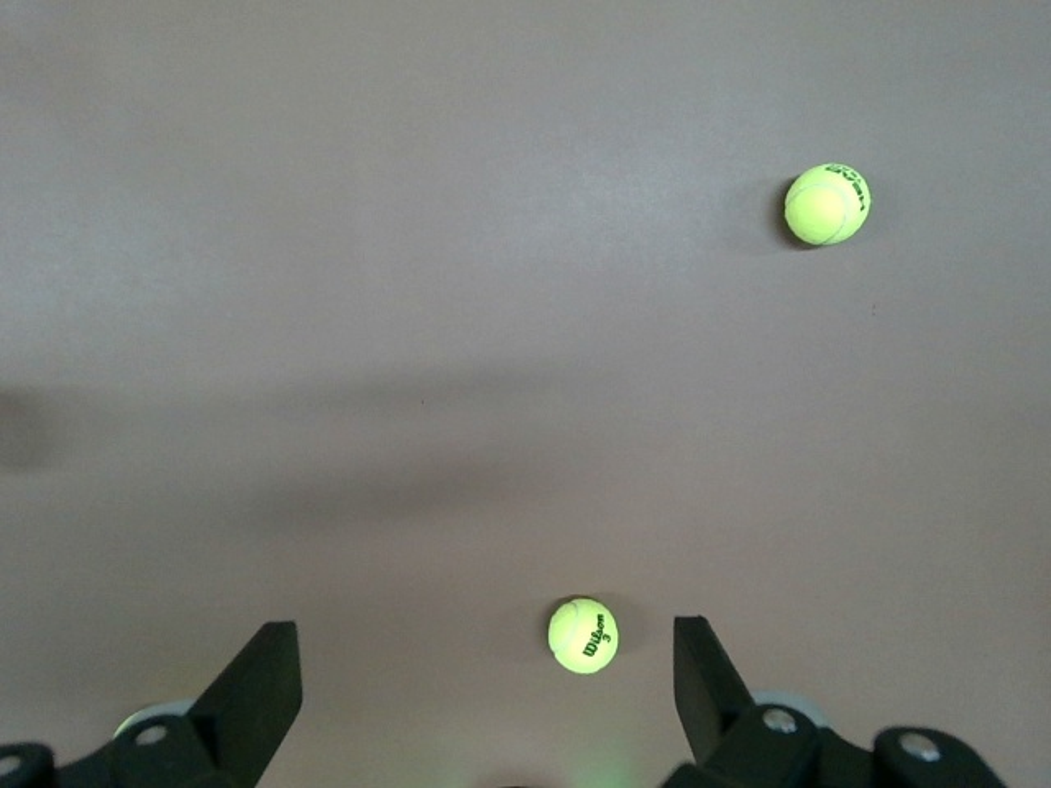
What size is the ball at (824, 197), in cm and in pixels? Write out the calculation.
Actual size ≈ 6.5 cm
Endpoints: (810, 169), (844, 238)
Size in the image = √((844 − 810)² + (238 − 169)²) = 77 px
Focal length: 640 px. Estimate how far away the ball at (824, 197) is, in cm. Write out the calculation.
Depth = focal length × actual size ÷ size in the image = 640 × 6.5 ÷ 77 = 54.0 cm
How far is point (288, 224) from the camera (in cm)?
58.2
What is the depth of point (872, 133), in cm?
55.9
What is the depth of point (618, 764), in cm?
68.5
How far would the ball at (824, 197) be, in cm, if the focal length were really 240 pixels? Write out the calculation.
Depth = focal length × actual size ÷ size in the image = 240 × 6.5 ÷ 77 = 20.3 cm
